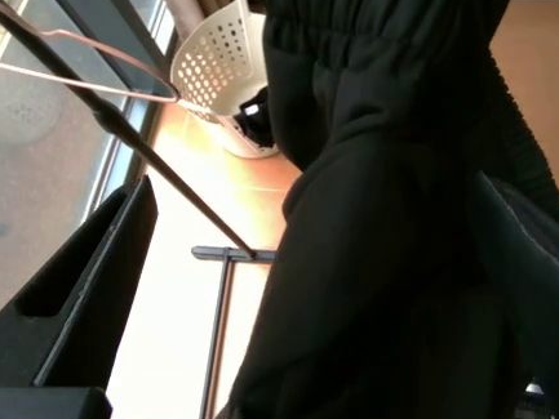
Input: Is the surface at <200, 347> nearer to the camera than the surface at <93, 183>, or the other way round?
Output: surface at <200, 347>
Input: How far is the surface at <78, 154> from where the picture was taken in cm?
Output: 148
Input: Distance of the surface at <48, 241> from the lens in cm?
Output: 140
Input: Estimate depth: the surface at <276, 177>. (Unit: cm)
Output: 140
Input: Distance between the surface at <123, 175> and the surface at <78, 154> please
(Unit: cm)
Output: 18
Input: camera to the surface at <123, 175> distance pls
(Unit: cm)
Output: 147
